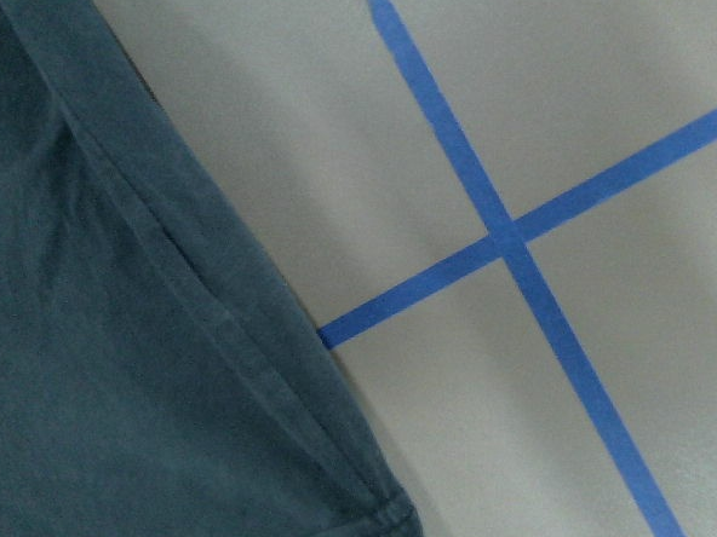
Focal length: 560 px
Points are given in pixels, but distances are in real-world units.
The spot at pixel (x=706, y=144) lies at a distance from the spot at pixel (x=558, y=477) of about 0.14 meters.
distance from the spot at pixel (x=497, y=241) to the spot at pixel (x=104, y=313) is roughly 0.16 meters
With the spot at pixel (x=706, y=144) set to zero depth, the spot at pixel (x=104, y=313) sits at 0.03 meters.
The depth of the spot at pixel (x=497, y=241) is 0.22 meters.
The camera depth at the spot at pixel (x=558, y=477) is 0.22 meters.
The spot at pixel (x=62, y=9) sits 0.23 meters from the camera.
